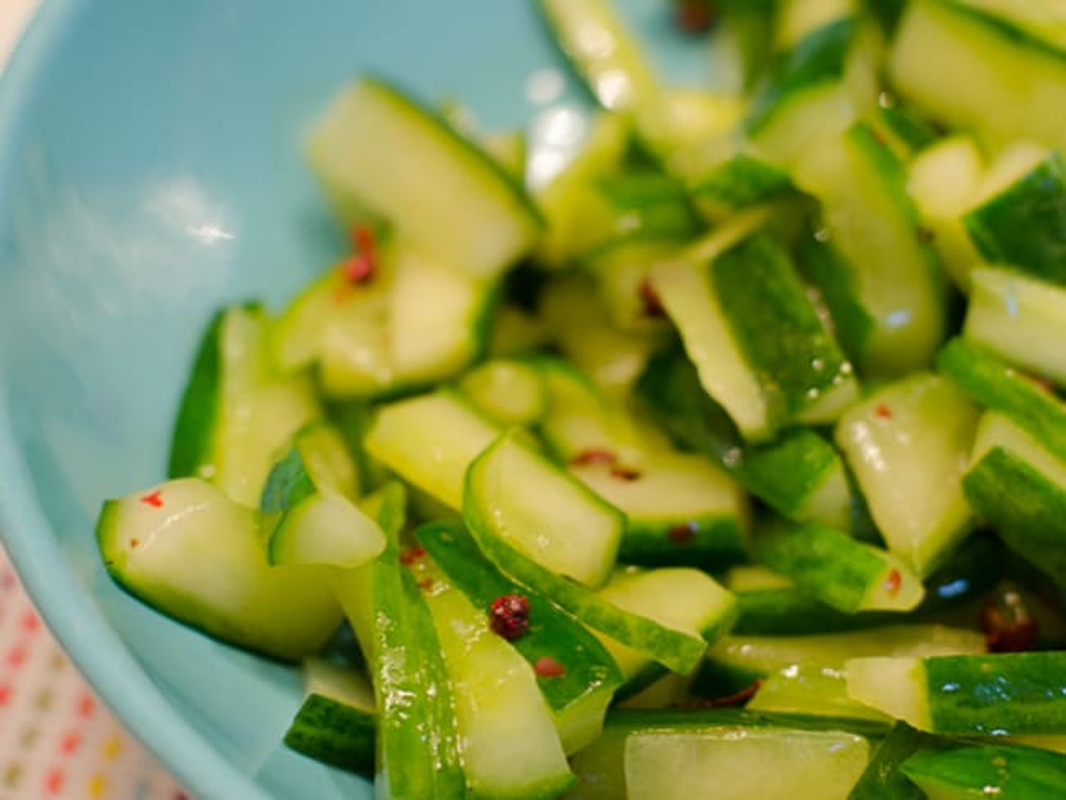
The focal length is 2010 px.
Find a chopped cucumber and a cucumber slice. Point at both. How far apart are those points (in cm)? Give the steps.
Chopped cucumber: at (214, 569), depth: about 28.5 cm
Cucumber slice: at (407, 684), depth: about 26.7 cm
Difference across the image: about 3.2 cm
Depth difference = 28.5 - 26.7 = 1.8 cm
Straight-line distance = sqrt(difference across the image^2 + depth difference^2) = sqrt(3.2^2 + 1.8^2) = 3.7 cm
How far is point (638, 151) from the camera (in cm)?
38.0
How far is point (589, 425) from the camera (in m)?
0.33
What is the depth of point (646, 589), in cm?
29.3
